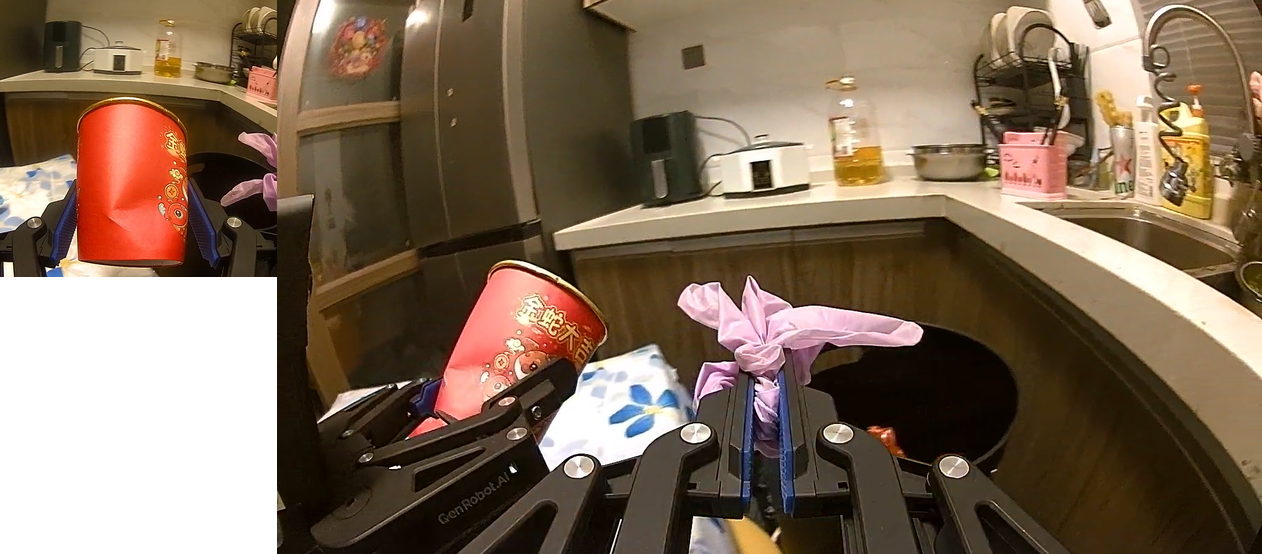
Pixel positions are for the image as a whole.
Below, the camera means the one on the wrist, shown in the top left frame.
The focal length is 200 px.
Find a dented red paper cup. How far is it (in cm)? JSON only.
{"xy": [130, 182], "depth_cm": 8.4}
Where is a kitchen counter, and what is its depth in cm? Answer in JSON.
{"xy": [103, 82], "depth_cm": 74.4}
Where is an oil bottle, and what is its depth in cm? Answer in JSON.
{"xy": [168, 49], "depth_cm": 101.7}
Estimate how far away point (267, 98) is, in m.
0.677
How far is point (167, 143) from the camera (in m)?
0.103
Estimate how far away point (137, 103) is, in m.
0.108
